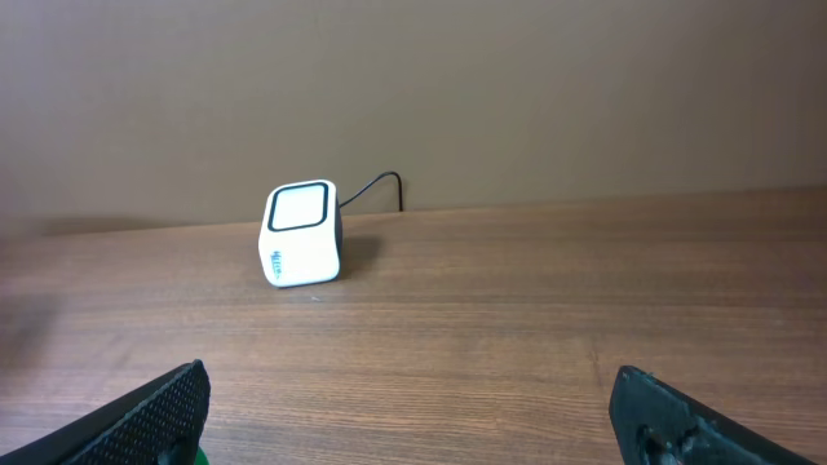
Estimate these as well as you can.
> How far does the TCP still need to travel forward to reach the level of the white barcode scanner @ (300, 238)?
35.6 centimetres
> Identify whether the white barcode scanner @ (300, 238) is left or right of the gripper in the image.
left
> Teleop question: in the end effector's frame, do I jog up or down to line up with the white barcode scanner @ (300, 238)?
down
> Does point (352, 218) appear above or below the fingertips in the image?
above
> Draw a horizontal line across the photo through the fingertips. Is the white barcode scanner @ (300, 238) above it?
yes
